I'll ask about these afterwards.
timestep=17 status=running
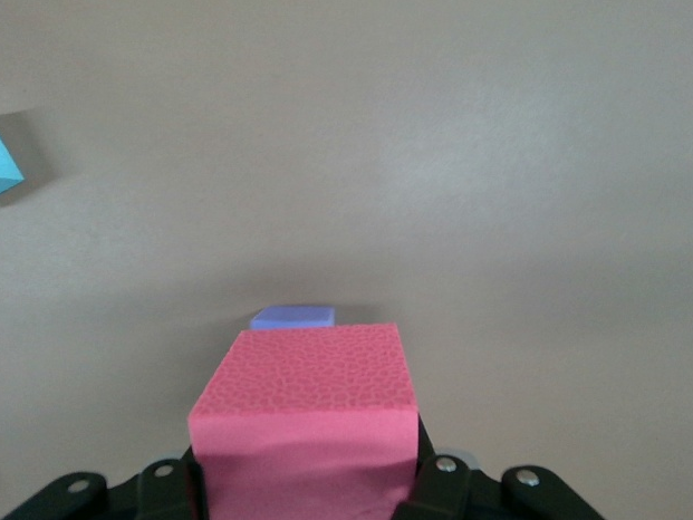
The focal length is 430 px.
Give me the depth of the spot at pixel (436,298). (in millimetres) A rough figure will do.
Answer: 371
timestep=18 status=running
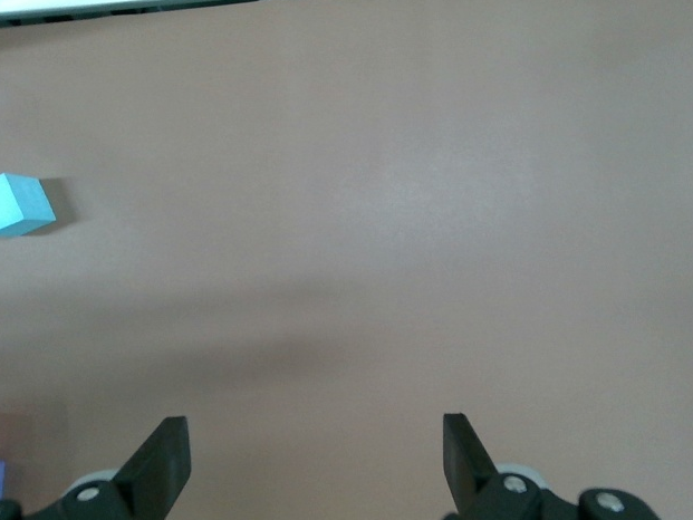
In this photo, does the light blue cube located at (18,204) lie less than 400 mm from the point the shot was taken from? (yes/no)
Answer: No
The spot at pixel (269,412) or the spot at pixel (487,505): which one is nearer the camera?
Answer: spot at pixel (487,505)
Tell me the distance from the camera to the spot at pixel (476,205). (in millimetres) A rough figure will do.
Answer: 572
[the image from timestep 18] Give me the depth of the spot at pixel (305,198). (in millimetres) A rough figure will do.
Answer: 577
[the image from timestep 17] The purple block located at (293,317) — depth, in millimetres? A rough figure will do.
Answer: 331
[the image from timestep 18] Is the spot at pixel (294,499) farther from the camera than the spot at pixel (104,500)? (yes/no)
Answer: Yes
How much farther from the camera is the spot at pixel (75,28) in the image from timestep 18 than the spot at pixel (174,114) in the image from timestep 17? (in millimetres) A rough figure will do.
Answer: 211
